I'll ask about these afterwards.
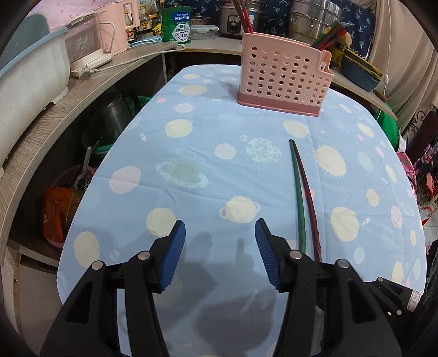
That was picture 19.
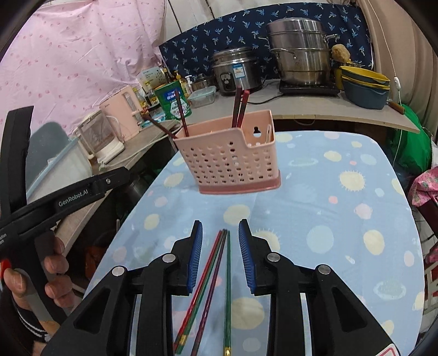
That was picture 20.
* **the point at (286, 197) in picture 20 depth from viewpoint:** 308 millimeters
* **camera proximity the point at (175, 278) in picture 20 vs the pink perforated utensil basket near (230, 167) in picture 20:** the point at (175, 278) in picture 20
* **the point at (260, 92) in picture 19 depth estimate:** 284 millimeters
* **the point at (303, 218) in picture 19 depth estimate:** 179 millimeters
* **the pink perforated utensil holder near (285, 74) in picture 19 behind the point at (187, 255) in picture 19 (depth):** 88 millimeters
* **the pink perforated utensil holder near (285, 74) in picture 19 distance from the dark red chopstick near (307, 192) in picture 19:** 208 millimeters
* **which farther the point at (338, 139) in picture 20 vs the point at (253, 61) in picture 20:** the point at (253, 61) in picture 20
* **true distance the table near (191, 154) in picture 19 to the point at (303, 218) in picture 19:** 168 millimeters
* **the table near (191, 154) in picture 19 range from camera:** 229 millimeters
